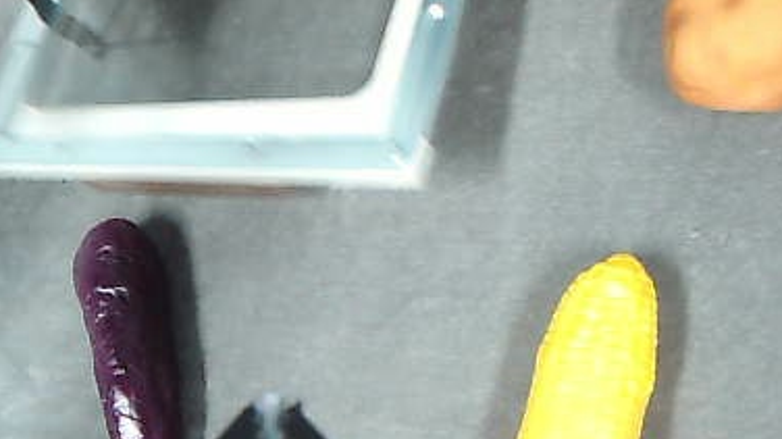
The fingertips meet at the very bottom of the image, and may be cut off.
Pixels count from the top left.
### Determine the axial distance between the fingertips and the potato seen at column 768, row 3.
About 22.9 cm.

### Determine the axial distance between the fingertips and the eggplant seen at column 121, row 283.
About 31.1 cm.

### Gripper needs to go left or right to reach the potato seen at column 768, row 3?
Right.

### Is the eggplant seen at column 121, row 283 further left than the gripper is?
Yes.

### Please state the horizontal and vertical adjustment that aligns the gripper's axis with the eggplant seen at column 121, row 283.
Left 7.7 cm, down 11.4 cm.

